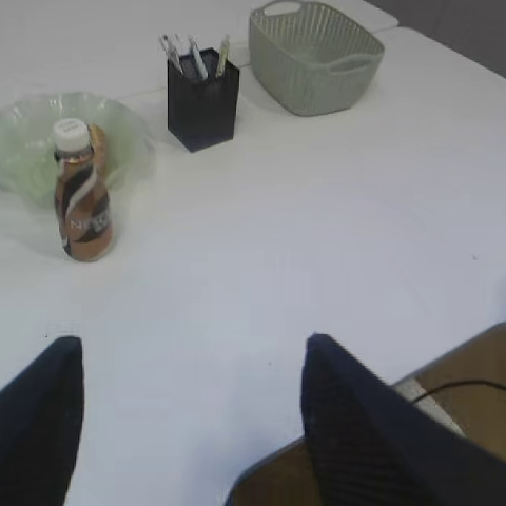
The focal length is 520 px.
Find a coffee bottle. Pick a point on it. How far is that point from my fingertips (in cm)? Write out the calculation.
Where the fingertips would meet: at (192, 372), depth ≈ 12.0 cm
Coffee bottle: at (82, 197), depth ≈ 51.5 cm
Ahead = object depth - fingertip depth = 51.5 - 12.0 = 39.5 cm
Right of the fingertips ≈ -10.2 cm
Down from the fingertips ≈ -7.0 cm
Straight-line distance = √(ahead² + right² + down²) = √(39.5² + (-10.2)² + (-7.0)²) = 41.4 cm
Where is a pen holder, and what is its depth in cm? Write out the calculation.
Pixel: (201, 105)
Opposite edges: (168, 100), (236, 100)
Apparent size = 236 - 168 = 68 px
Actual size ≈ 9.4 cm
Depth = focal length × actual size / apparent size = 520 × 9.4 / 68 = 71.9 cm
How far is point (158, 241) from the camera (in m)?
0.605
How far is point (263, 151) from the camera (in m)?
0.730
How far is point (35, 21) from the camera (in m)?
0.991
